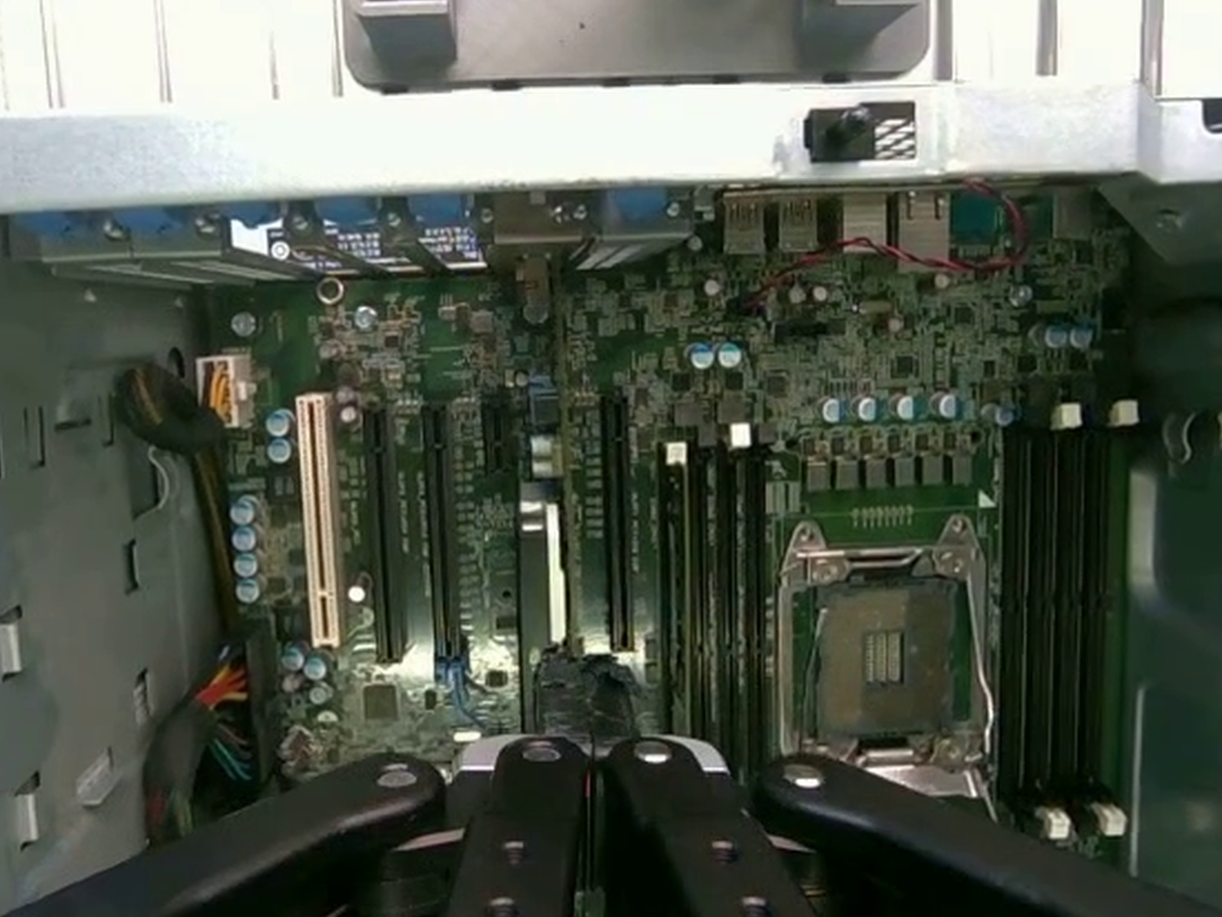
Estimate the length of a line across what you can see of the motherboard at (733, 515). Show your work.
Actual size ≈ 31.2 cm
Endpoints: (232, 515), (1116, 515)
Size in pixels = 1116 - 232 = 884 px
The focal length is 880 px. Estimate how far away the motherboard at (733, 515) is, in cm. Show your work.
Depth = focal length × actual size / size in pixels = 880 × 31.2 / 884 = 31.1 cm
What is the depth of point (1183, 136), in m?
0.17
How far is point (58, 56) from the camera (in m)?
0.31
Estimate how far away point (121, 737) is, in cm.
23.8
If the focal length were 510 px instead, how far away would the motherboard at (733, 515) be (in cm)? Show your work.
Depth = focal length × actual size / size in pixels = 510 × 31.2 / 884 = 18.0 cm
